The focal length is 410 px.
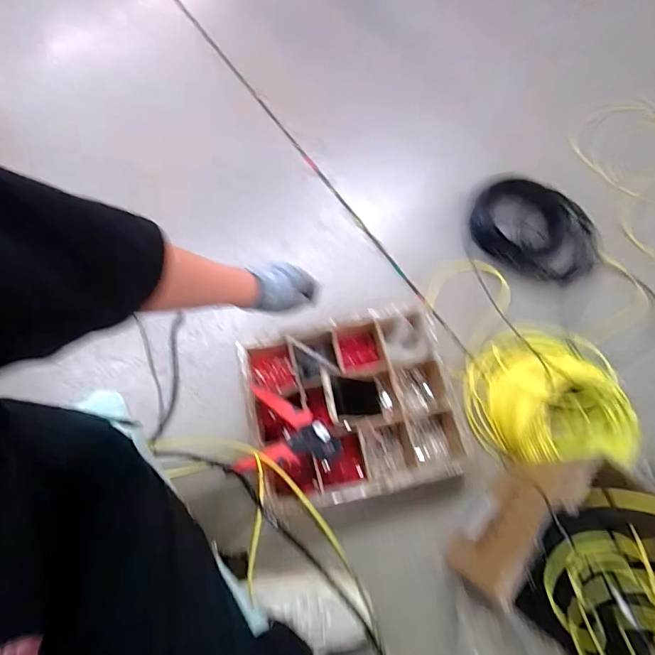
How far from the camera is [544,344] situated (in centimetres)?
75.3

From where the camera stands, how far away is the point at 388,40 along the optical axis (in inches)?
62.89

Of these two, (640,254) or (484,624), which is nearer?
(484,624)

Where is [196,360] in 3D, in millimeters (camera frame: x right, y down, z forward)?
(-247, 62, 771)

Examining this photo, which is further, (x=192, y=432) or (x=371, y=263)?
(x=371, y=263)

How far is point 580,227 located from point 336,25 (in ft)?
4.722

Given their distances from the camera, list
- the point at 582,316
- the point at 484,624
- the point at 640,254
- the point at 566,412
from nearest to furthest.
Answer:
1. the point at 484,624
2. the point at 566,412
3. the point at 582,316
4. the point at 640,254

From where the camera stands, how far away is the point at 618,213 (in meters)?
0.903

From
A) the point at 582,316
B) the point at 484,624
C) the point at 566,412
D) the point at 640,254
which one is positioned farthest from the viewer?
the point at 640,254

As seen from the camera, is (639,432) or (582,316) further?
(582,316)

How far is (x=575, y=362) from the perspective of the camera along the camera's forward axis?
0.708 meters

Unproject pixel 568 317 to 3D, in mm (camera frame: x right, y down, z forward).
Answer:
(461, -18, 781)

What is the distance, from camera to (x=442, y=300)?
2.760 ft

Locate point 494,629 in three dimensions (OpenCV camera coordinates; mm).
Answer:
(241, 435, 588)

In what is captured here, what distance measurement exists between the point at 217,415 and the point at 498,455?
0.497 metres

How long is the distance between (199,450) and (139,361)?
259 millimetres

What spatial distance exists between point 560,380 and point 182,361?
65.9 cm

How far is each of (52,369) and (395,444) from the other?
625 millimetres

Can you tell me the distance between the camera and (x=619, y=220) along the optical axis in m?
0.897

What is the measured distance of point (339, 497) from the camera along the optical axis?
606 millimetres

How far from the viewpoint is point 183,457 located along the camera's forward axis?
0.600 metres

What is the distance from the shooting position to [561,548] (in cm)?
49.9

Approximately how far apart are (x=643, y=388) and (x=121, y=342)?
950mm
